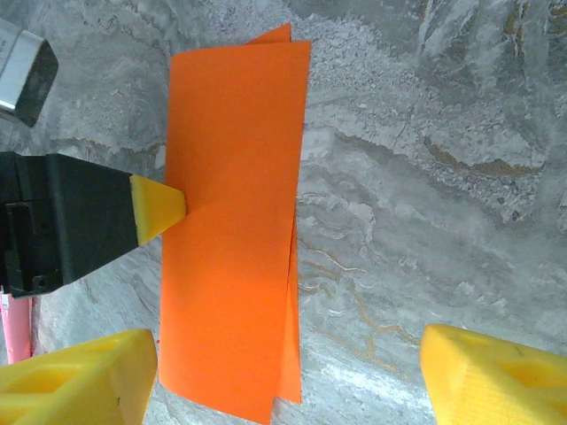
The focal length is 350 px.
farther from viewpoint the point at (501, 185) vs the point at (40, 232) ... the point at (40, 232)
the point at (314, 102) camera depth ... 170 mm
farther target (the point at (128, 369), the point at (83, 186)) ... the point at (83, 186)
